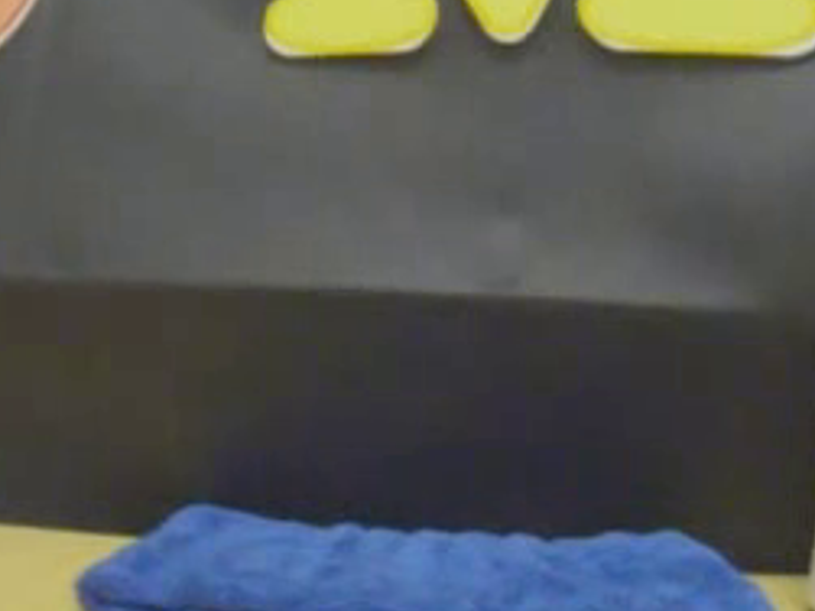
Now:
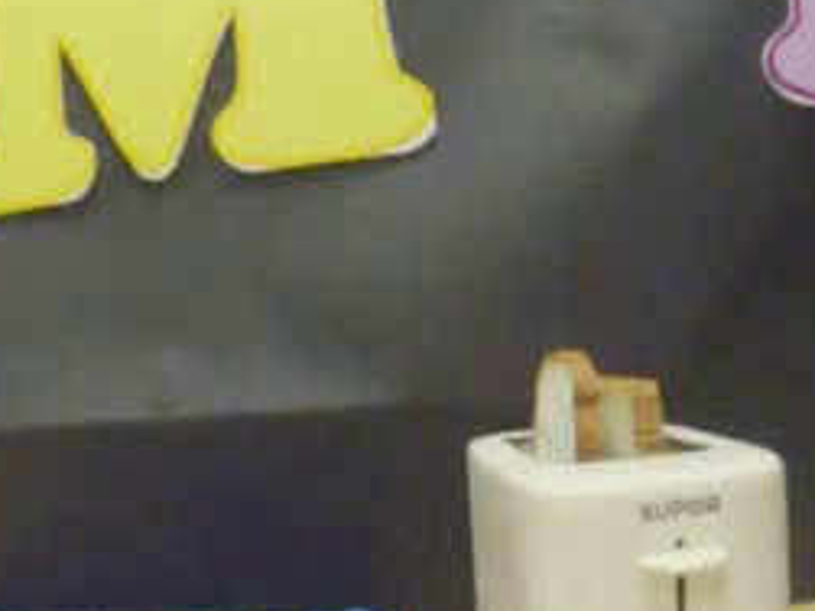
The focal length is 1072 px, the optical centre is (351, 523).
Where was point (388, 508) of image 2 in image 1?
[691, 431]
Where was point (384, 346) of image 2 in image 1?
[750, 251]
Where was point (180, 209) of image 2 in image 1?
[527, 79]
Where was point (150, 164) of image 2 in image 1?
[503, 25]
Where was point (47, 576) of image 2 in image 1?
[309, 461]
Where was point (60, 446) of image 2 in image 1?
[355, 317]
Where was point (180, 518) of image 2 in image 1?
[482, 411]
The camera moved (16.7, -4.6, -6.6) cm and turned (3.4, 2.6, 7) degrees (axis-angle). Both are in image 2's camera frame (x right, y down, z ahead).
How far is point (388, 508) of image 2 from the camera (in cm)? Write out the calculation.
Match in image 1: (691, 431)
Lens distortion: too large to triangulate
Estimated depth ≈ 72.6 cm
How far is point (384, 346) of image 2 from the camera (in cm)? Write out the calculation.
Match in image 1: (750, 251)
Lens distortion: too large to triangulate
Estimated depth ≈ 69.6 cm
